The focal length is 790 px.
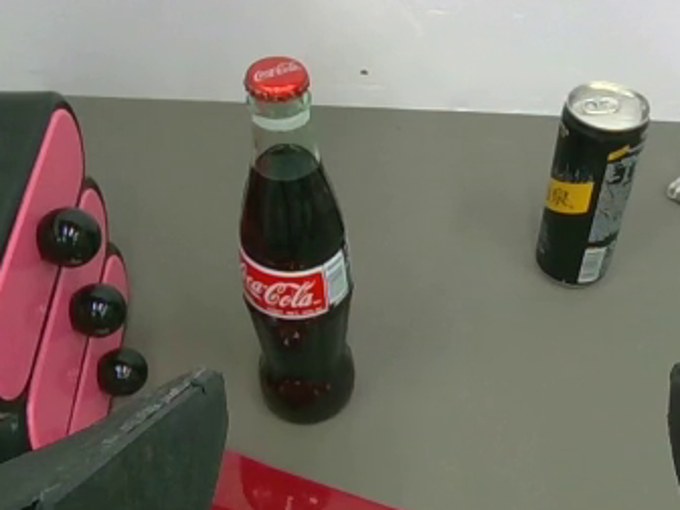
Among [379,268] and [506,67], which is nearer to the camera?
[379,268]

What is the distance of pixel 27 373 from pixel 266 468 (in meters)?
0.158

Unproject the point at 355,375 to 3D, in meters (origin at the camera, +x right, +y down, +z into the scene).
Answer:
(0.011, 0.081, 0.530)

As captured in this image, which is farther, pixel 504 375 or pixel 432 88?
pixel 432 88

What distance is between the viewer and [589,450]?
0.485 m

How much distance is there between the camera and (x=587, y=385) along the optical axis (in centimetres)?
51.8

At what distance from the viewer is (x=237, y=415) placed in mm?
512

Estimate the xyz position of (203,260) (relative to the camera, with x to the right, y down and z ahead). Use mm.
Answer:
(-100, 4, 607)

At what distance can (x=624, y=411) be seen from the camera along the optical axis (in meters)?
0.503

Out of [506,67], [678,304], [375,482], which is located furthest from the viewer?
[506,67]

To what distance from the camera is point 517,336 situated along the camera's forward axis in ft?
1.801

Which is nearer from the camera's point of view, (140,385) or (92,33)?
(140,385)

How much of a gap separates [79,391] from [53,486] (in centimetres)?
38.1

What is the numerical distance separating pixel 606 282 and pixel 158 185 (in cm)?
36.5

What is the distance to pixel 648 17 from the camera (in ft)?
2.130

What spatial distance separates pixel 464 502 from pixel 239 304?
0.214m

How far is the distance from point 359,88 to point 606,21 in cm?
22.4

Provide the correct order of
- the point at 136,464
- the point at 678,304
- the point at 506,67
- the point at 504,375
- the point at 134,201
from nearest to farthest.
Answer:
the point at 136,464 → the point at 504,375 → the point at 678,304 → the point at 134,201 → the point at 506,67

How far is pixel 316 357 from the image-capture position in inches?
18.25

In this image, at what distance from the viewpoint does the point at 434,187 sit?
2.162 feet

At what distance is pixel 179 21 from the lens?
693 millimetres

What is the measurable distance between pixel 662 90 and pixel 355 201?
306 mm

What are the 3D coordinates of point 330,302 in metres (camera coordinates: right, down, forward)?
(-0.004, 0.026, 0.425)
